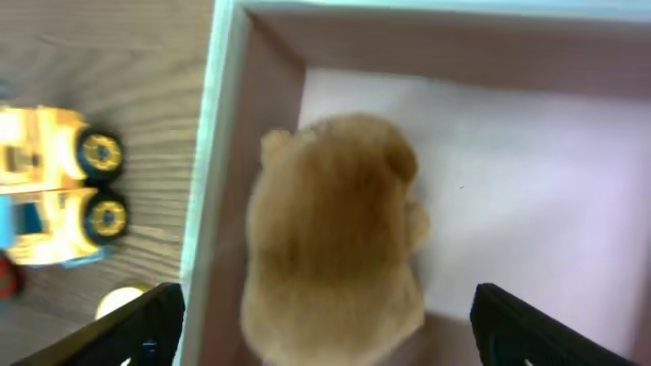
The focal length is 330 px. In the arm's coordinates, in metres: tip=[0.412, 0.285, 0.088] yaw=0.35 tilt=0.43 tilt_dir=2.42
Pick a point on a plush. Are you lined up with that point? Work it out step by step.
Plush: at (341, 234)
Spot straight below the gripper: (338, 272)
Gap right in the image ~ 0.001 m
Gap up in the image ~ 0.014 m
Image right, in the arm's axes = (cos(yaw), sin(yaw)) = (cos(0.35), sin(0.35)) = (0.939, 0.343)
Image up, in the arm's axes = (-sin(yaw), cos(yaw)) = (-0.343, 0.939)
Move = gap right * image right + gap up * image up = 0.001 * (0.939, 0.343) + 0.014 * (-0.343, 0.939) = (-0.004, 0.013) m
New position = tip + move = (0.412, 0.285) + (-0.004, 0.013) = (0.408, 0.298) m
Distance to move = sqrt((-0.004)**2 + 0.013**2) = 0.014 m
Lined up (within 0.02 m)? 0.014 < 0.02, so yes
